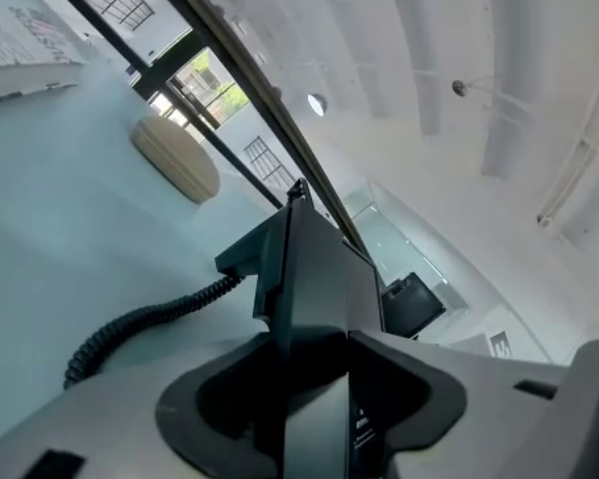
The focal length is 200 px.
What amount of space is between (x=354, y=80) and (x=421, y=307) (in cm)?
466.2

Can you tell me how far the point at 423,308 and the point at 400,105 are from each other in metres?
3.921

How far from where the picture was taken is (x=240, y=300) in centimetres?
24.6

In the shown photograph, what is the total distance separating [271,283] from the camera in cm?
10.4

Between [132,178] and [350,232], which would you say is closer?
[132,178]

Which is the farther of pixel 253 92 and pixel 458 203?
pixel 458 203

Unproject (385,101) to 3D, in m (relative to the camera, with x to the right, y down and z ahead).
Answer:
(1.789, -2.911, 3.488)

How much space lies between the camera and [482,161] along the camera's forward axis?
2444 mm

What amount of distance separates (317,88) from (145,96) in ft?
18.717

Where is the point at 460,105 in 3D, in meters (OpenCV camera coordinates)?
(2.453, -2.057, 2.178)

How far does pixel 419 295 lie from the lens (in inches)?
52.90

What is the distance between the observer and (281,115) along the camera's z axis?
1.872 feet

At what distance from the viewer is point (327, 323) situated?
0.106 meters

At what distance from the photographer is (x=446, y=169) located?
306.0 centimetres

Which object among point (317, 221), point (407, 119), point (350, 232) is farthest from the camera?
point (407, 119)

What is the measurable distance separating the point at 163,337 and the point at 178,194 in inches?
8.52

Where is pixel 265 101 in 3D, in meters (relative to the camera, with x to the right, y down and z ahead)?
(-0.105, -0.413, 0.524)

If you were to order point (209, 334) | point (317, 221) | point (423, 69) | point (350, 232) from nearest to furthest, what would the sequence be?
point (317, 221) < point (209, 334) < point (350, 232) < point (423, 69)

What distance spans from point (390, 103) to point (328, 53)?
5.886ft

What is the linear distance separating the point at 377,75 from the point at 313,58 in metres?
1.811

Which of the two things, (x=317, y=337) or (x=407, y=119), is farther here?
(x=407, y=119)

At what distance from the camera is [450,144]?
9.482 ft

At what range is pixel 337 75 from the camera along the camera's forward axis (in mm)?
3809
